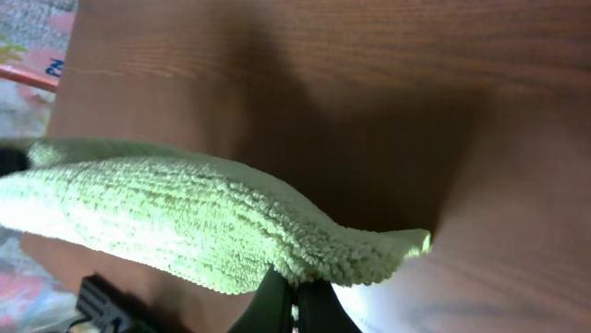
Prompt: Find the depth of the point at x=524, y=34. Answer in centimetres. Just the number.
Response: 26.8

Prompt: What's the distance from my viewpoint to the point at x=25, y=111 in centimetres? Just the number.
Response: 93.1

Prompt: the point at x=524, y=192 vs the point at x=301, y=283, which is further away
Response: point at x=524, y=192

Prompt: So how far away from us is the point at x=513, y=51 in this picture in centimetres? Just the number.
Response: 27.0

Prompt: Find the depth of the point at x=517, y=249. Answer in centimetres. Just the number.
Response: 25.3

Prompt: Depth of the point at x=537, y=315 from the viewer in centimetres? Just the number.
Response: 24.1

